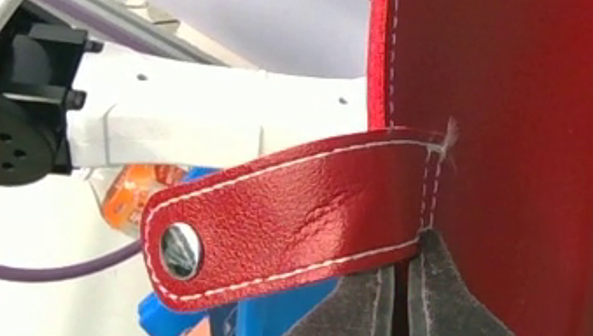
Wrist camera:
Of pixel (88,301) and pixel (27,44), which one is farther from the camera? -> My answer is pixel (88,301).
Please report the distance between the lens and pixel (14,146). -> Roughly 17.6 inches from the viewpoint.
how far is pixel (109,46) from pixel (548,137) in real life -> I'd say 14.6 inches.
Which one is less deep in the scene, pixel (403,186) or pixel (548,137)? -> Pixel (403,186) is nearer the lens.
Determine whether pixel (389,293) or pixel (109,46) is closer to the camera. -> It looks like pixel (389,293) is nearer.
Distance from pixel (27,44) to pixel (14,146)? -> Around 2.4 inches, point to point.
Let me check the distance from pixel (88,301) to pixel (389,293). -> 87.7 inches
